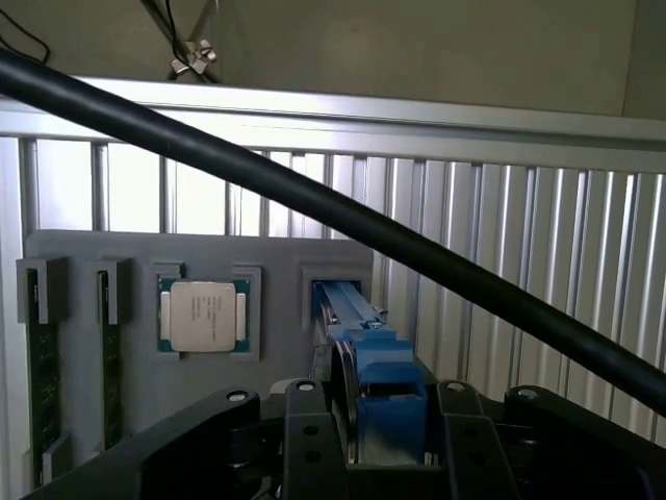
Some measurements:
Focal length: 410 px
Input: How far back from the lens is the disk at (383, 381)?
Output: 10.8 cm.
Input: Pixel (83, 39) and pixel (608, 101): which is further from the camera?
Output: Pixel (608, 101).
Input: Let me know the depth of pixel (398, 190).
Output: 27.3 cm.
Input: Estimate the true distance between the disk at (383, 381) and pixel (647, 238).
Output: 30.2 cm.
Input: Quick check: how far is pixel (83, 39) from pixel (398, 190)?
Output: 111.1 cm.
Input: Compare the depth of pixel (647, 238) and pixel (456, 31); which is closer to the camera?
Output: Pixel (647, 238).
